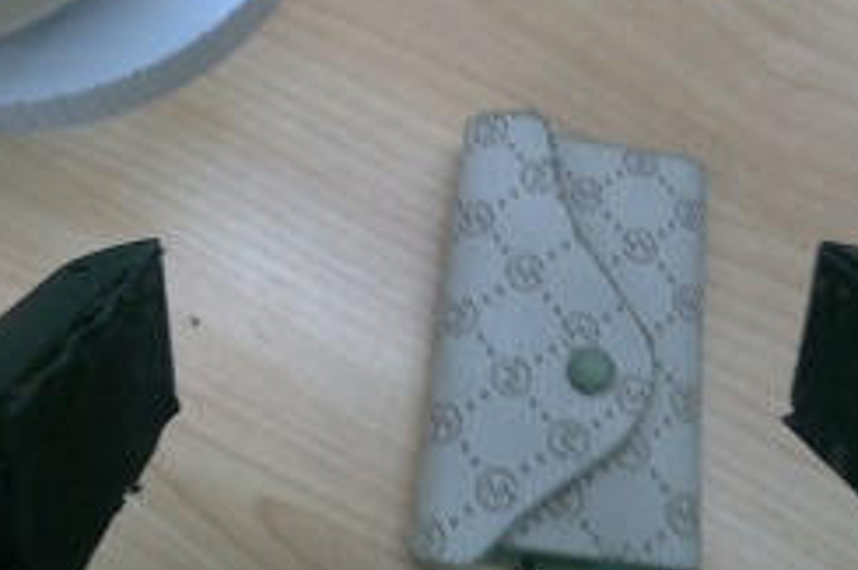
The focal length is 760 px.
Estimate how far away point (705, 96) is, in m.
0.22
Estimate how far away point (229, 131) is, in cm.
20.7
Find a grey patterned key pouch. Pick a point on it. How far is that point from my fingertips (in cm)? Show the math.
Where the fingertips would meet: at (475, 271), depth: about 11.2 cm
Grey patterned key pouch: at (558, 494), depth: about 16.2 cm
Ahead = object depth - fingertip depth = 16.2 - 11.2 = 5.0 cm
Right of the fingertips: about 2.2 cm
Down from the fingertips: about 5.1 cm
Total distance = sqrt(ahead^2 + right^2 + down^2) = sqrt(5.0^2 + 2.2^2 + 5.1^2) = 7.5 cm
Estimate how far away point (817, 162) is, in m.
0.22
